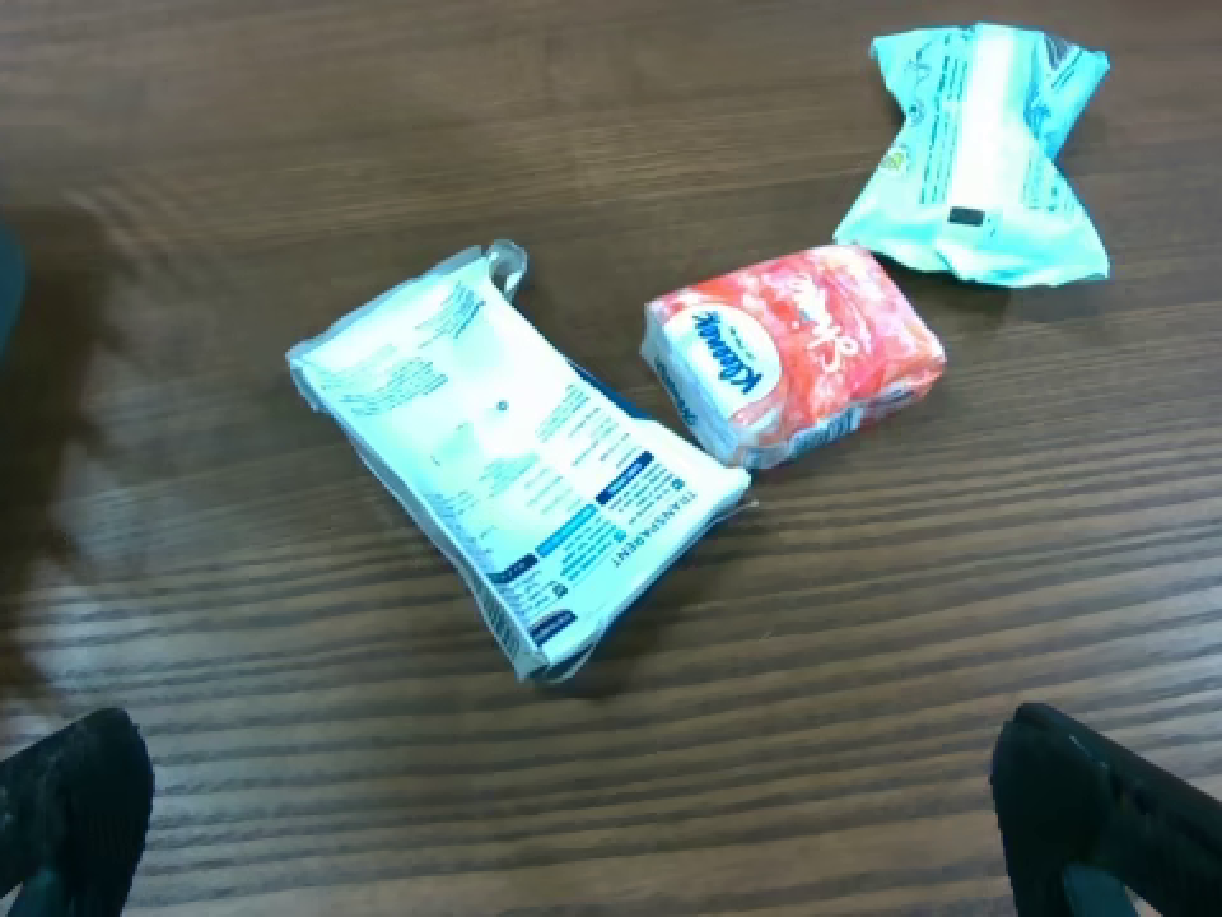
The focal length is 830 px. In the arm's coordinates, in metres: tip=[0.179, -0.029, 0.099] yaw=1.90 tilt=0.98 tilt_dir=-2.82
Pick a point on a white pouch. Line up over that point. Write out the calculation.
White pouch: pixel (561, 495)
Where the gripper would land: (567, 846)
Offset right in the picture ≈ -0.003 m
Offset up in the picture ≈ 0.080 m
Picture right, in the arm's axes = (cos(yaw), sin(yaw)) = (cos(1.90), sin(1.90)) = (-0.323, 0.946)
Picture up, in the arm's axes = (-sin(yaw), cos(yaw)) = (-0.946, -0.323)
Move = offset right * picture right + offset up * picture up = -0.003 * (-0.323, 0.946) + 0.080 * (-0.946, -0.323) = (-0.075, -0.029) m
Goal = tip + move = (0.179, -0.029) + (-0.075, -0.029) = (0.104, -0.058) m
Length of the move = sqrt((-0.075)^2 + (-0.029)^2) = 0.080 m
Lined up already (within 0.02 m)? 0.080 >= 0.02, so no
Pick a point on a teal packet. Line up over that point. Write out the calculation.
Teal packet: pixel (968, 207)
Where the gripper would land: (567, 846)
Offset right in the picture ≈ 0.128 m
Offset up in the picture ≈ 0.189 m
Picture right, in the arm's axes = (cos(yaw), sin(yaw)) = (cos(1.90), sin(1.90)) = (-0.323, 0.946)
Picture up, in the arm's axes = (-sin(yaw), cos(yaw)) = (-0.946, -0.323)
Move = offset right * picture right + offset up * picture up = 0.128 * (-0.323, 0.946) + 0.189 * (-0.946, -0.323) = (-0.220, 0.060) m
Goal = tip + move = (0.179, -0.029) + (-0.220, 0.060) = (-0.041, 0.031) m
Length of the move = sqrt((-0.220)^2 + 0.060^2) = 0.228 m
Lined up already (within 0.02 m)? 0.228 >= 0.02, so no
